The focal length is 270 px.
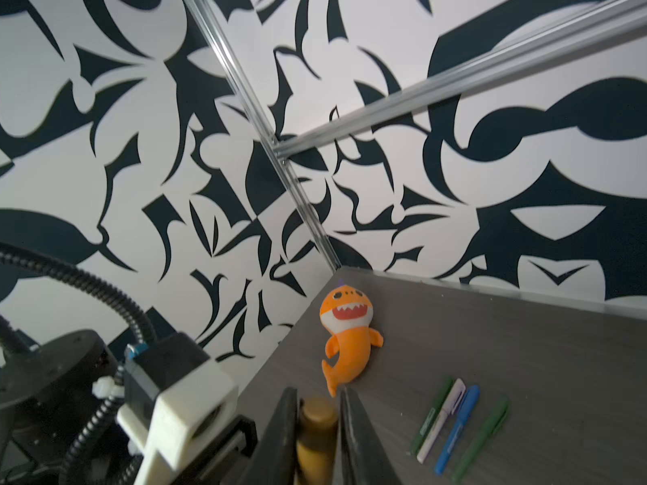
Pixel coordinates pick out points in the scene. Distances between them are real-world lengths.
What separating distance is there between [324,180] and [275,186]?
0.155 m

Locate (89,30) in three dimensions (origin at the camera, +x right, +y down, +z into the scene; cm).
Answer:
(-45.0, -38.5, 52.3)

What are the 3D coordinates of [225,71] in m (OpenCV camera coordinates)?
(-0.253, -0.412, 0.700)

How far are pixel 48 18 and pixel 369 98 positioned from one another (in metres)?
0.594

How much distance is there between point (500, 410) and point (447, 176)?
37.8cm

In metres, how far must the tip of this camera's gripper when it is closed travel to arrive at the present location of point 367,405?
0.490

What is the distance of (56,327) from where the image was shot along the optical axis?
0.506m

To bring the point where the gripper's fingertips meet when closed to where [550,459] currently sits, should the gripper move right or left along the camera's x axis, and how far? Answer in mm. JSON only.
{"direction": "right", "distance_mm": 296}

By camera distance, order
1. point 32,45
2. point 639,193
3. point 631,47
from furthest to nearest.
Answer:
point 32,45 > point 639,193 > point 631,47

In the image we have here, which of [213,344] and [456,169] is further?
[213,344]

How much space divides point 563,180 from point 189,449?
55.1cm

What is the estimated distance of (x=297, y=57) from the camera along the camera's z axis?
57.5 cm

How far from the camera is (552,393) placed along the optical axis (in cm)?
40.3

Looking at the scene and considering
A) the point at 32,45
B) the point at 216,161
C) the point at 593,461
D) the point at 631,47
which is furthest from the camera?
the point at 216,161

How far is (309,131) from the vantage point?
2.197 feet

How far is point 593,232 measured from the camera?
1.424 ft

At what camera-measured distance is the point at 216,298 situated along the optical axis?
70.7 cm

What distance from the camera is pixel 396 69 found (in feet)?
1.541

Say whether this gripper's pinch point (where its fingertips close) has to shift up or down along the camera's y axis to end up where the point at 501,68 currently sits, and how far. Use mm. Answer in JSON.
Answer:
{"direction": "up", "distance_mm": 270}

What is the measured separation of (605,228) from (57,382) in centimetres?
65.2

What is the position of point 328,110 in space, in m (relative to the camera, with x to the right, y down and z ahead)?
(0.009, -0.273, 0.605)

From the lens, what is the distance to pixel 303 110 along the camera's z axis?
650 millimetres

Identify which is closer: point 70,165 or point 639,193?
point 639,193

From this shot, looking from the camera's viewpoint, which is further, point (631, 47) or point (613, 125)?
point (613, 125)

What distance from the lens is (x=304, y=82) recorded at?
0.601m

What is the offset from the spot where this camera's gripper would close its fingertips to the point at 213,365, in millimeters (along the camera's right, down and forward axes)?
(-51, 5, 37)

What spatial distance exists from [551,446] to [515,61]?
1.562 ft
